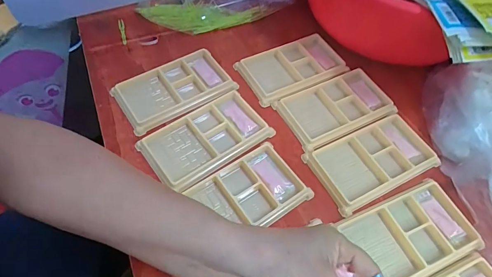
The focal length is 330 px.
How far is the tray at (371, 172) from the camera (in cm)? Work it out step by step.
Endpoints: (324, 187), (417, 134)
Physical size: about 12.0 cm
Apparent size = sqrt((417 - 324)^2 + (187 - 134)^2) = 107 px
Distance = focal length * physical size / apparent size = 330 * 12.0 / 107 = 37.0 cm
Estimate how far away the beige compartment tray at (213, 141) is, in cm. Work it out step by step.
Endpoints: (153, 171), (253, 110)
Physical size: about 13.3 cm
Apparent size = sqrt((253 - 153)^2 + (171 - 110)^2) = 117 px
Distance = focal length * physical size / apparent size = 330 * 13.3 / 117 = 37.5 cm
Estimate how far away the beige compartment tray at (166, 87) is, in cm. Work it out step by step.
Endpoints: (123, 113), (220, 65)
Physical size: about 13.4 cm
Apparent size = sqrt((220 - 123)^2 + (113 - 65)^2) = 108 px
Distance = focal length * physical size / apparent size = 330 * 13.4 / 108 = 40.9 cm
